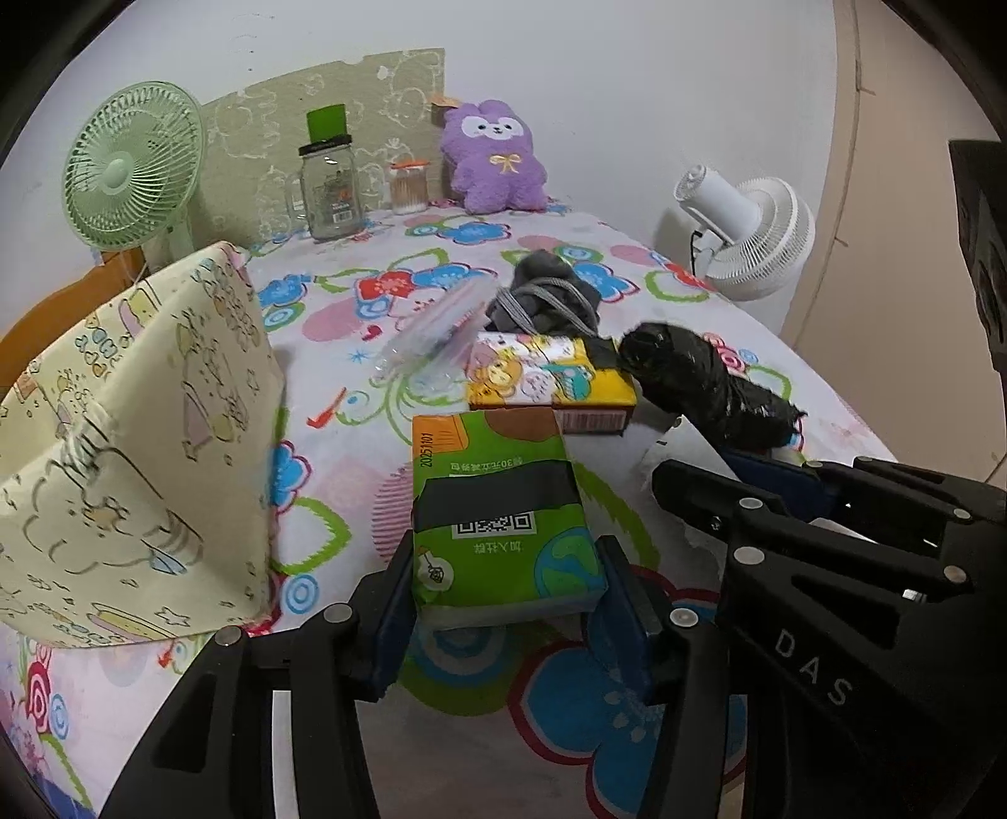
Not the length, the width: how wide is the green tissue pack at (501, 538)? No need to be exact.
That'd be about 5 centimetres.

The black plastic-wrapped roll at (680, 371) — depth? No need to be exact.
14 centimetres or so.

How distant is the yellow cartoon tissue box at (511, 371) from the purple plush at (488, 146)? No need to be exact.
44 centimetres

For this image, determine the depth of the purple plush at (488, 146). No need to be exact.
I'd say 41 centimetres.

